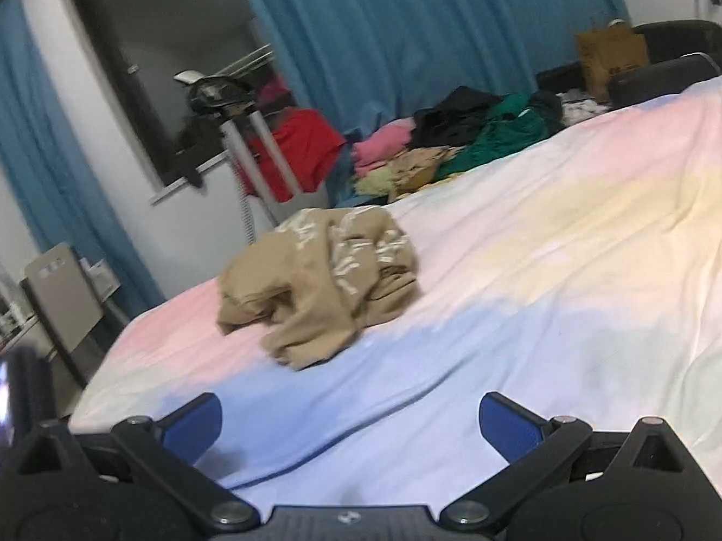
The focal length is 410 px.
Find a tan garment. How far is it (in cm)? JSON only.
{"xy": [331, 274], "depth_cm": 41.6}
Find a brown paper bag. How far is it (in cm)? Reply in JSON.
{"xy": [614, 51], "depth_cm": 105.2}
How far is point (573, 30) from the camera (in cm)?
124.4
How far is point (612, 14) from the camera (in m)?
1.165
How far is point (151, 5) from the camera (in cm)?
136.6
